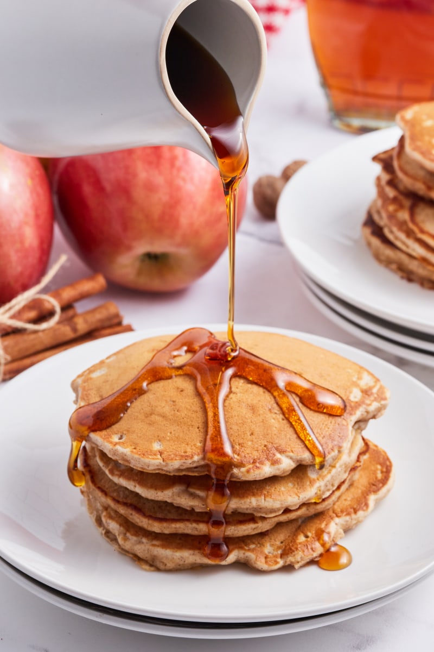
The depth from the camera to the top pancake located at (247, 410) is 426 millimeters.
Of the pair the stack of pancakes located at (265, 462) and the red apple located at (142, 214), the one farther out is the red apple.
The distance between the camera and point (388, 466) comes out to 455 millimeters.
